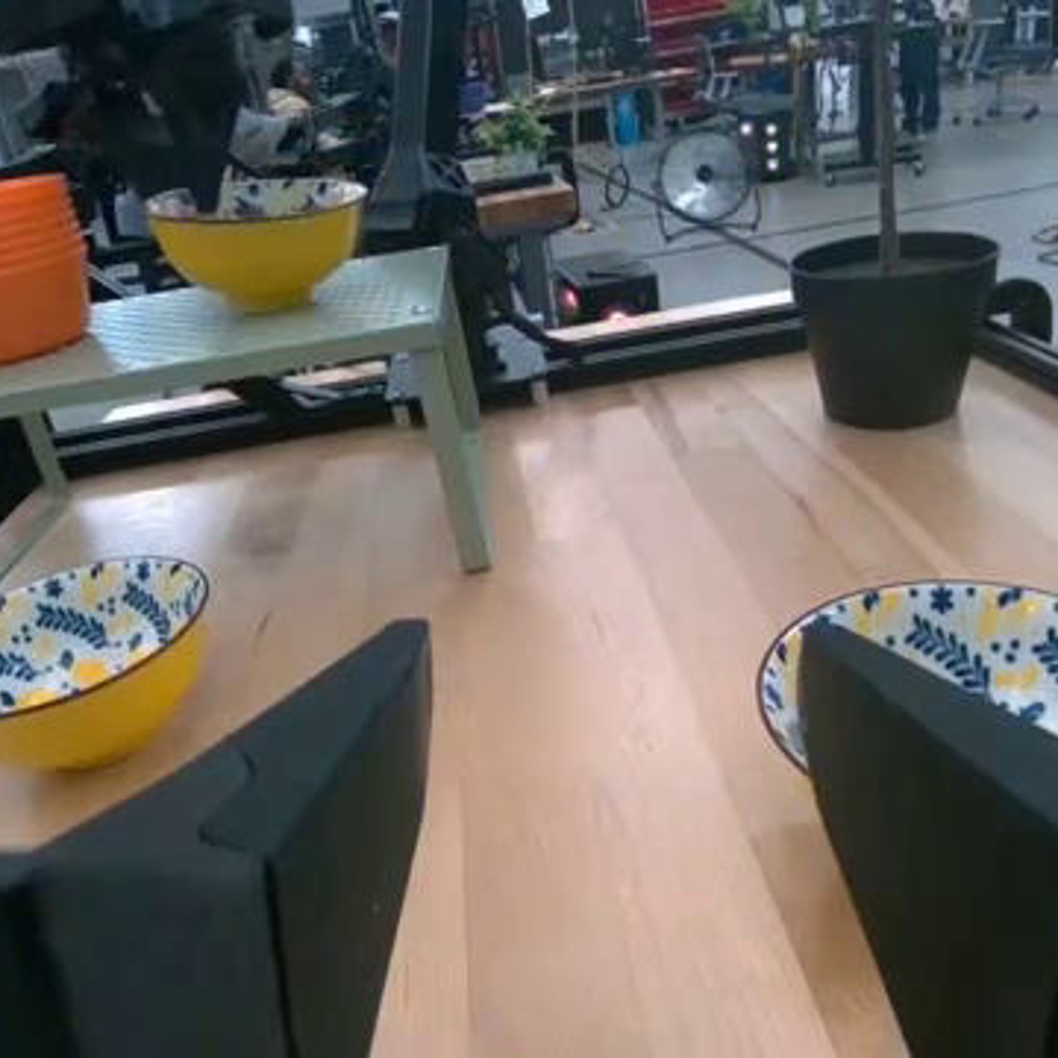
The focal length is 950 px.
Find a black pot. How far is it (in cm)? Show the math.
Position in the image: (894, 324)
Endpoints: (806, 330), (977, 330)
Span in the image = 977 - 806 = 171 px
Actual span ≈ 10.8 cm
Distance = focal length * actual span / span in the image = 950 * 10.8 / 171 = 60.0 cm
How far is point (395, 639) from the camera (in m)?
0.099
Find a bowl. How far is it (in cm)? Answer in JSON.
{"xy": [51, 633], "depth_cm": 48.0}
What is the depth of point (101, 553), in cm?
67.3
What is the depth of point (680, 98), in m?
4.025
